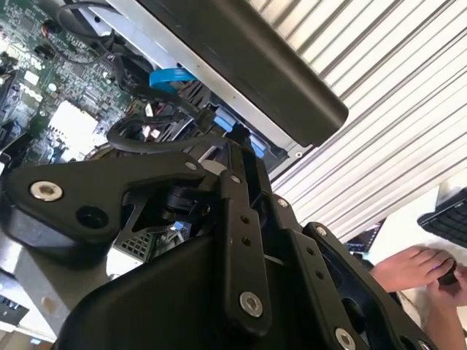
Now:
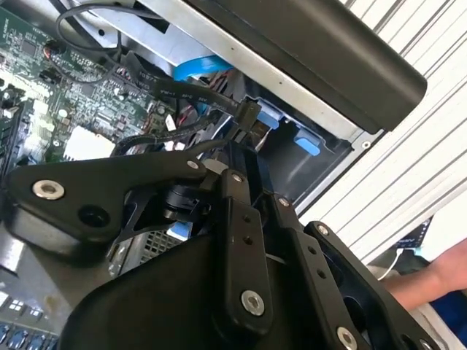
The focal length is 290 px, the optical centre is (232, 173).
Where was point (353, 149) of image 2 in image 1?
[289, 157]
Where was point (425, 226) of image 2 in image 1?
[373, 233]
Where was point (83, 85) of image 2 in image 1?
[74, 65]
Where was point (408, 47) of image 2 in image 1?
[366, 75]
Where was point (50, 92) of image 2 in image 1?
[42, 66]
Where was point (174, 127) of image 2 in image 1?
[151, 115]
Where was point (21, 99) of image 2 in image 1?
[13, 67]
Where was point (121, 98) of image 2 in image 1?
[108, 81]
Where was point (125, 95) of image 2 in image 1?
[112, 80]
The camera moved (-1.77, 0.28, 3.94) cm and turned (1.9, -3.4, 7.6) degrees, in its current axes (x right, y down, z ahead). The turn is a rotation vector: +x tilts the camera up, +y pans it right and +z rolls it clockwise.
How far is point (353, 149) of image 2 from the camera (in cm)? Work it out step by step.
Same point in image 1: (289, 157)
Lens distortion: small
Without the rotation = (289, 157) rotated by (-1.9, 3.4, -7.6) degrees = (305, 158)
Shift in x = 305 - 353 = -48 px
Pixels from centre = 305 - 232 = 73 px
Depth = (focal length * move right - pixels from centre * move ahead) / shift = (290 * (-1.77) - 73 * 3.94) / (-48) = (-513.3 - 287.62) / (-48) = -800.92 / (-48) = 16.7 cm
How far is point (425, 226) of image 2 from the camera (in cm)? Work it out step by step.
Same point in image 1: (373, 233)
Lens distortion: small
Without the rotation = (373, 233) rotated by (-1.9, 3.4, -7.6) degrees = (404, 224)
Shift in x = 404 - 425 = -21 px
Pixels from centre = 404 - 232 = 172 px
Depth = (focal length * move right - pixels from centre * move ahead) / shift = (290 * (-1.77) - 172 * 3.94) / (-21) = (-513.3 - 677.68) / (-21) = -1190.98 / (-21) = 56.7 cm
